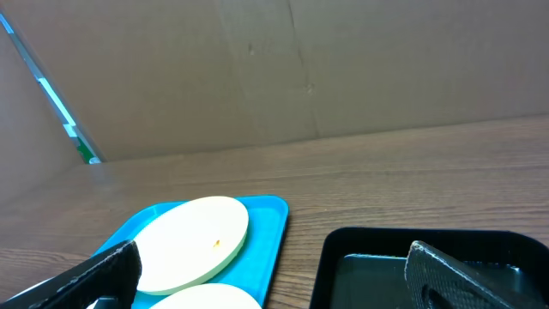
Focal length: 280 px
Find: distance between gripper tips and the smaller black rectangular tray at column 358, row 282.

about 226 millimetres

